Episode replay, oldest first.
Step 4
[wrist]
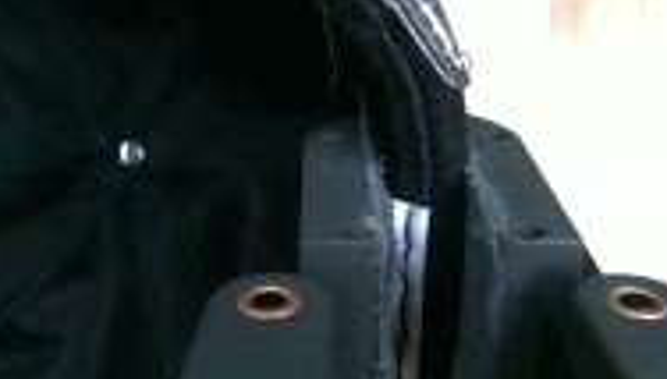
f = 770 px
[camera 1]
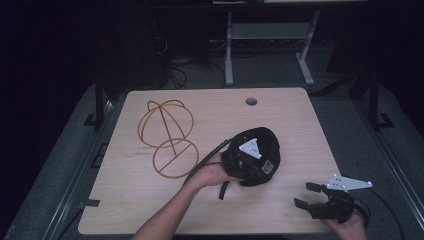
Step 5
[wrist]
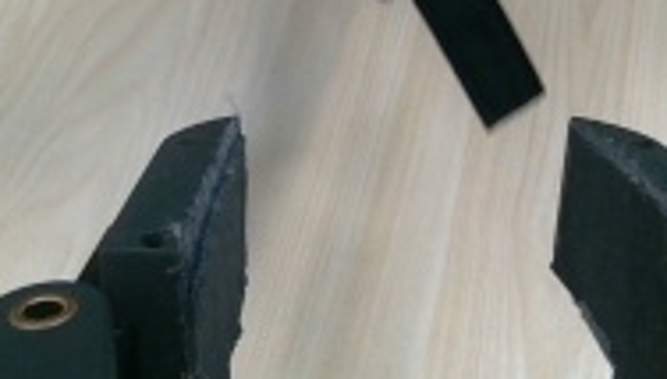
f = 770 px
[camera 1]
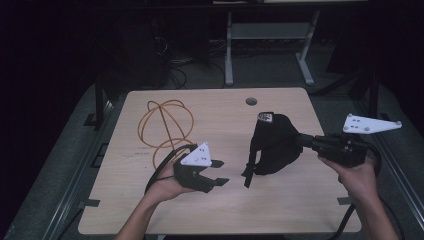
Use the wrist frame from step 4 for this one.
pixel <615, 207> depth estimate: 21.8 centimetres.
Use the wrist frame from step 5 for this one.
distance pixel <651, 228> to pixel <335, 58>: 23.4 centimetres.
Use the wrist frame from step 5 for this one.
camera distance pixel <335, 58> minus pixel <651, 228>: 22.4 centimetres.
